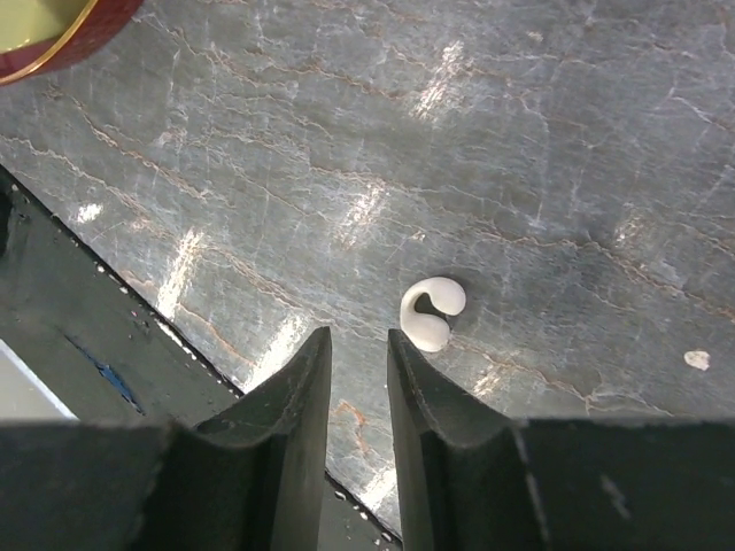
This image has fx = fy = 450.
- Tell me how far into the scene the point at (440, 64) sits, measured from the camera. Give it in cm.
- 14.7 centimeters.
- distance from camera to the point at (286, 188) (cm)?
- 18.5 centimeters.
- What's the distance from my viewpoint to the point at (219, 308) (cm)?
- 21.9 centimeters.
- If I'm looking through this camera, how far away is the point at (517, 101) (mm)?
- 141 millimeters.
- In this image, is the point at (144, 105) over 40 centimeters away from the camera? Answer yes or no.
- No.
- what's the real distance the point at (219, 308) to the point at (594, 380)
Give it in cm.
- 16.5 centimeters.
